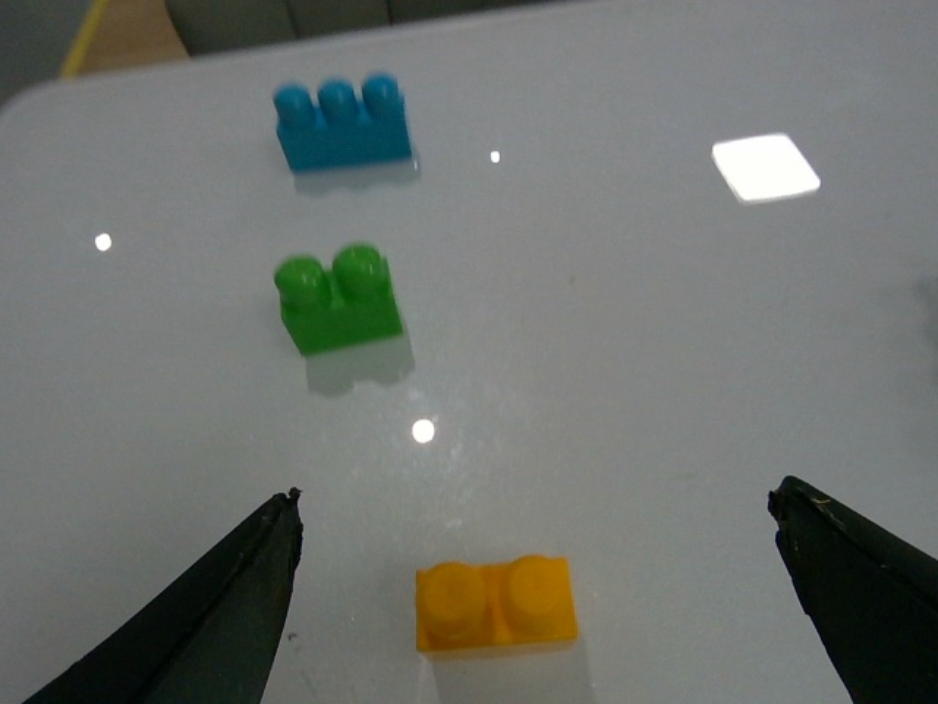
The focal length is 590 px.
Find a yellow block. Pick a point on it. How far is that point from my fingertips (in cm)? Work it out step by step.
Where the fingertips would meet: at (520, 483), depth ≈ 10.2 cm
Yellow block: at (497, 602), depth ≈ 22.1 cm
Forward = object depth - fingertip depth = 22.1 - 10.2 = 11.9 cm
Right of the fingertips ≈ 0.2 cm
Down from the fingertips ≈ 7.0 cm
Distance = √(forward² + right² + down²) = √(11.9² + 0.2² + 7.0²) = 13.8 cm
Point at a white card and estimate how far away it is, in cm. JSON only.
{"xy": [764, 167], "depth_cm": 42.4}
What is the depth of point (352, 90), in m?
0.415
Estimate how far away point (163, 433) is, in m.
0.332
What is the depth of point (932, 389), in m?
0.315
